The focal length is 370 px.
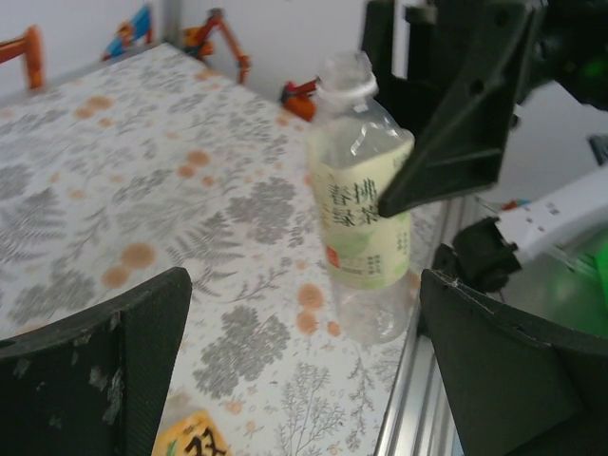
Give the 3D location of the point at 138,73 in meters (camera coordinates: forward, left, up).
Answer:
(0.728, 0.320, 0.306)

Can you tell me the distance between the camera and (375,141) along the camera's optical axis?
196 millimetres

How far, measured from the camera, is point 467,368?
0.105 meters

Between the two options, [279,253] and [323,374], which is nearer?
[323,374]

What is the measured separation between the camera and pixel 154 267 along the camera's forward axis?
0.481 metres

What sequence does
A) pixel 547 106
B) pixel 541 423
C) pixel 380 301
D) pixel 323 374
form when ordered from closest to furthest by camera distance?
pixel 541 423 → pixel 380 301 → pixel 323 374 → pixel 547 106

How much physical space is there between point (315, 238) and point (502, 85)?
421mm

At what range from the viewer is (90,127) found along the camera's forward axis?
599mm

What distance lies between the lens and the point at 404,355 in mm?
515

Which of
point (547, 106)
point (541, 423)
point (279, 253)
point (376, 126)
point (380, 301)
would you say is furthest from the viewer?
point (547, 106)

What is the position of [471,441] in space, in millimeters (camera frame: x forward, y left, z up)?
(105, -49, -61)

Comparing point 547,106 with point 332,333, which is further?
point 547,106

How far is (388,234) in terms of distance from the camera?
0.224m

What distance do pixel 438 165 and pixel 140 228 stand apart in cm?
42.6

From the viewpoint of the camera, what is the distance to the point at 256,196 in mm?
618

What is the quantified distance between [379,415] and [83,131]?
23.72 inches

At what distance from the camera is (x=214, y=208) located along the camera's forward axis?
57.4 cm

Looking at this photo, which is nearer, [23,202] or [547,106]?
[23,202]

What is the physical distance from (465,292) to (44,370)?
4.29 inches

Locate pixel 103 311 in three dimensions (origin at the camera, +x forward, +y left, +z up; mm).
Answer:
(95, 51, -21)

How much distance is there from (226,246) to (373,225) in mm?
354

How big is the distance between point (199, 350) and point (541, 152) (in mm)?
711

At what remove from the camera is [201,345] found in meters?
0.437
